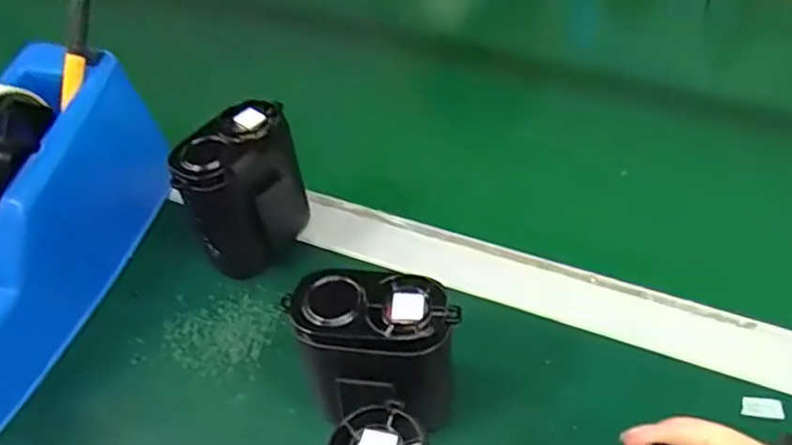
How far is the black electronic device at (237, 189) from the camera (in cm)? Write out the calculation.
Endpoints: (210, 119), (282, 256)
True size: about 8.8 cm
Size in pixels = sqrt((282 - 210)^2 + (256 - 119)^2) = 155 px
Focal length: about 650 px
Distance from the camera = focal length * true size / size in pixels = 650 * 8.8 / 155 = 36.9 cm
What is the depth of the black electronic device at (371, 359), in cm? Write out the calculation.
Endpoints: (283, 308), (461, 310)
True size: about 8.1 cm
Size in pixels = sqrt((461 - 283)^2 + (310 - 308)^2) = 178 px
Distance from the camera = focal length * true size / size in pixels = 650 * 8.1 / 178 = 29.6 cm
